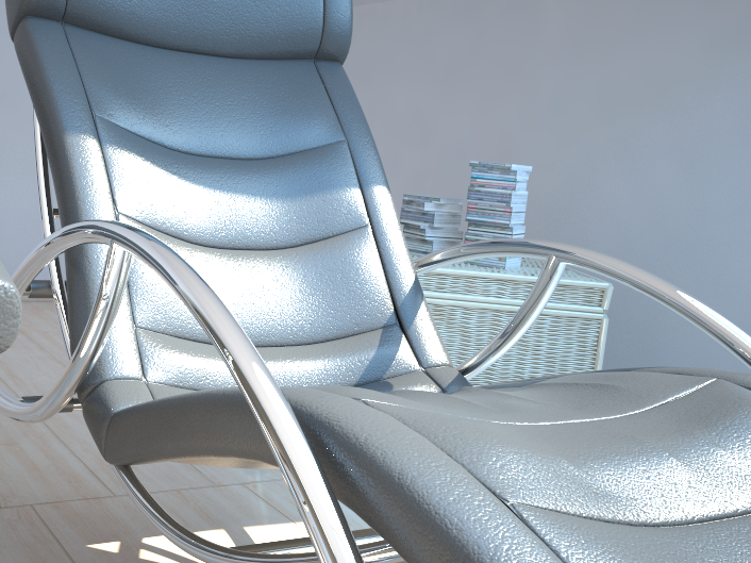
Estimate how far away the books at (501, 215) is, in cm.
270.7
